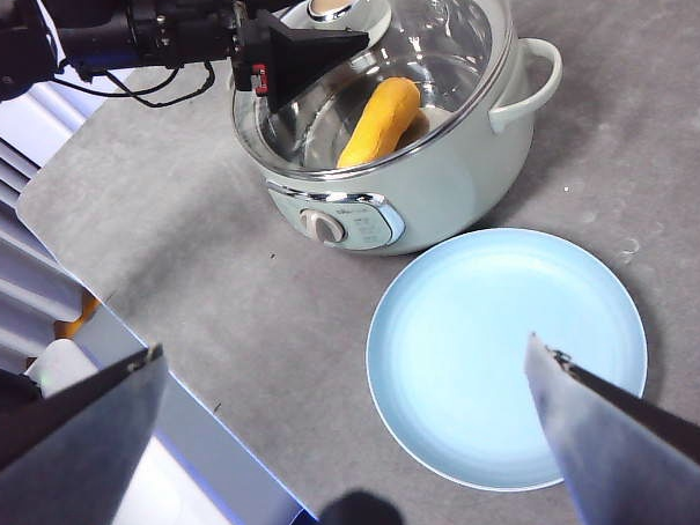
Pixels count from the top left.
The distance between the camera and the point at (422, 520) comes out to 372 millimetres.
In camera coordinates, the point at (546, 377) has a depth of 122 millimetres.
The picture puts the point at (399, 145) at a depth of 474 millimetres.
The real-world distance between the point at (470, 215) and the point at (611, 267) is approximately 115 millimetres.
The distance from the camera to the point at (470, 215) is 433 millimetres.
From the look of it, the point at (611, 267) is 406 millimetres from the camera.
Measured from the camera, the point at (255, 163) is 429 millimetres away.
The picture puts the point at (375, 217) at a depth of 397 millimetres.
